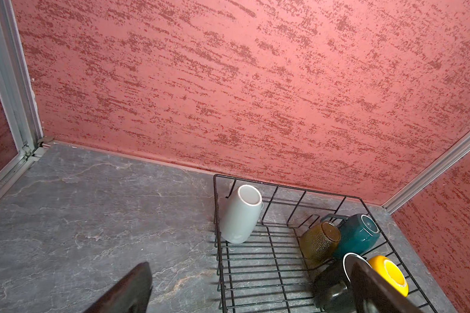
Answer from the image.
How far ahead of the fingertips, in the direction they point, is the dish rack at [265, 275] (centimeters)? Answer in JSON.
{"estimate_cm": 22.4}
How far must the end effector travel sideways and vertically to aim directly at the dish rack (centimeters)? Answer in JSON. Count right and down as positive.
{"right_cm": 3.7, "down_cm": 32.3}
